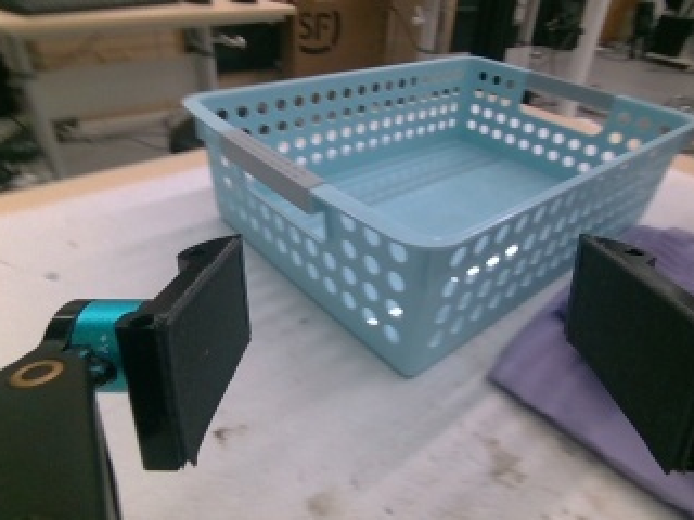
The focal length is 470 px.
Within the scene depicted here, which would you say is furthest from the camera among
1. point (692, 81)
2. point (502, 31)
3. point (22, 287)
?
point (692, 81)

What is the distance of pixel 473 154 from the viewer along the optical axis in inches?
17.67

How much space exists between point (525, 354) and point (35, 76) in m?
1.696

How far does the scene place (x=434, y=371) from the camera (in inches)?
9.03

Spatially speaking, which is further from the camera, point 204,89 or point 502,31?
point 204,89

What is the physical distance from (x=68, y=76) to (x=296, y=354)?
173.4 centimetres

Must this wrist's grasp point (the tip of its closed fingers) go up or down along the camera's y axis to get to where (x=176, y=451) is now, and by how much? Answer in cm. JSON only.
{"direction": "down", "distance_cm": 2.8}

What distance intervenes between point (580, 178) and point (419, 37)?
2407mm

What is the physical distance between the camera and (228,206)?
0.316m

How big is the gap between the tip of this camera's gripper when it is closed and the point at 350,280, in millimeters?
114

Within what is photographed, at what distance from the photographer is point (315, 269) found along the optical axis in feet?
0.833

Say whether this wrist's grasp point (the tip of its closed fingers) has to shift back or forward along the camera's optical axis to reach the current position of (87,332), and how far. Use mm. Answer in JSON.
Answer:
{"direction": "back", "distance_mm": 34}

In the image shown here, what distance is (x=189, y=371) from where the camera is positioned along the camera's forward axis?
78 millimetres

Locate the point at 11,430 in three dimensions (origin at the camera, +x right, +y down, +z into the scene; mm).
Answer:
(-38, 19, 54)

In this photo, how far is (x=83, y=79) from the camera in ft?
5.282

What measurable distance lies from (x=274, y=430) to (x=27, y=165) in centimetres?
206.8

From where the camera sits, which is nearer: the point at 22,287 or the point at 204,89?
the point at 22,287

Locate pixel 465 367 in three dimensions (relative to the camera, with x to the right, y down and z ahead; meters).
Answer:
(0.059, 0.054, 0.233)

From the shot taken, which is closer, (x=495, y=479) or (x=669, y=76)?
(x=495, y=479)

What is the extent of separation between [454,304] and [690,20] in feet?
14.236

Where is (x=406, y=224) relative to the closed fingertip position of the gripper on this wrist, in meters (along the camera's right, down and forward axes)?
(0.029, -0.028, 0.231)

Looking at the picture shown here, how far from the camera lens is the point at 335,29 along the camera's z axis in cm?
238.5

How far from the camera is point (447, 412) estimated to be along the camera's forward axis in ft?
0.688

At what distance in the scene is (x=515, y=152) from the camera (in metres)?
0.436

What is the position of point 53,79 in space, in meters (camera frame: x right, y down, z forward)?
(-0.947, -0.585, 1.551)

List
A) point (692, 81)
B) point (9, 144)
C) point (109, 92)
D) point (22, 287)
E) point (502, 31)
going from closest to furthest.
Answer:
point (22, 287), point (502, 31), point (109, 92), point (9, 144), point (692, 81)

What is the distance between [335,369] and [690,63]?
4.347 meters
